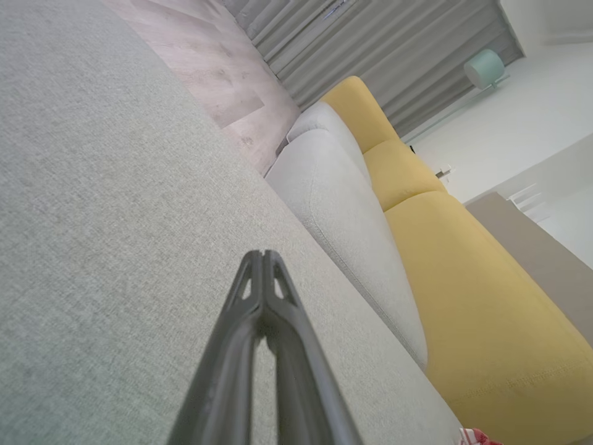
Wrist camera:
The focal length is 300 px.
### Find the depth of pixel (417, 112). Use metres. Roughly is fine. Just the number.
3.50

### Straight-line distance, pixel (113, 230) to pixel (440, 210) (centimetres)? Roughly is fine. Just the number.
149

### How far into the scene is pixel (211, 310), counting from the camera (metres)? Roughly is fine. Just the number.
0.18

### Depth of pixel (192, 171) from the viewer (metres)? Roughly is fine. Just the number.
0.24

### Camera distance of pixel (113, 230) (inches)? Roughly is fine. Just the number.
6

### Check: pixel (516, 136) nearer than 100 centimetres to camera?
no

